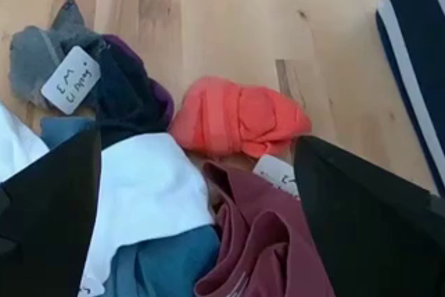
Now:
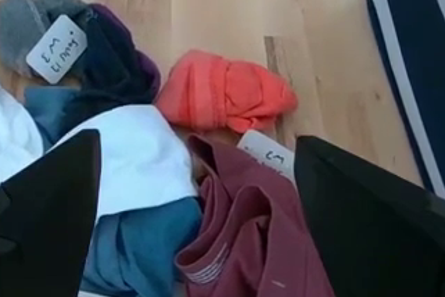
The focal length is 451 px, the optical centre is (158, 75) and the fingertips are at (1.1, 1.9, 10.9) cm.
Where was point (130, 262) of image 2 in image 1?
[150, 293]
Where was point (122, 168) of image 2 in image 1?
[138, 197]
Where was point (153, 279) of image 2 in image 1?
out of view
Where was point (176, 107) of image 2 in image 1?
[191, 134]
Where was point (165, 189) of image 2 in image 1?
[182, 217]
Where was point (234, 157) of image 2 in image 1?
[250, 182]
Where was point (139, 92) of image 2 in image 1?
[153, 120]
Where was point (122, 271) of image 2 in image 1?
out of view
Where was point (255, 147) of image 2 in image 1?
[271, 172]
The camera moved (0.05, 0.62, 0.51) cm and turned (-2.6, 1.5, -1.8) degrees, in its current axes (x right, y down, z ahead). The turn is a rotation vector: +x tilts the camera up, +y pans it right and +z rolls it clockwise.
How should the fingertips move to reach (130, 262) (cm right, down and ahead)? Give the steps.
In image 1: (150, 293)
Lens distortion: small
With the camera's turn undone = (150, 293) rotated by (2.6, -1.5, 1.8) degrees = (132, 268)
Shift in y = 268 - 262 = 6 px, too small to triangulate
Depth by eye ≈ 27.9 cm
Right of the camera = (x - centre x) · depth / focal length = (130 - 158) · 27.9 / 451 = -1.7 cm
Down from the camera = (y - centre y) · depth / focal length = (262 - 75) · 27.9 / 451 = 11.6 cm
Offset = (right, down, depth) - fingertips = (-1.7, 11.6, 27.9) - (1.1, 1.9, 10.9) = (-2.8, 9.7, 17.0) cm
Between the fingers? no
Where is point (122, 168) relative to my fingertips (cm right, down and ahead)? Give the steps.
In image 1: (138, 197)
Lens distortion: small
With the camera's turn undone = (138, 197) rotated by (2.6, -1.5, 1.8) degrees = (123, 175)
Shift in y = 175 - 168 = 7 px, too small to triangulate
Depth by eye ≈ 29.7 cm
Right of the camera = (x - centre x) · depth / focal length = (122 - 158) · 29.7 / 451 = -2.4 cm
Down from the camera = (y - centre y) · depth / focal length = (168 - 75) · 29.7 / 451 = 6.1 cm
Offset = (right, down, depth) - fingertips = (-2.4, 6.1, 29.7) - (1.1, 1.9, 10.9) = (-3.5, 4.2, 18.8) cm
Between the fingers? no
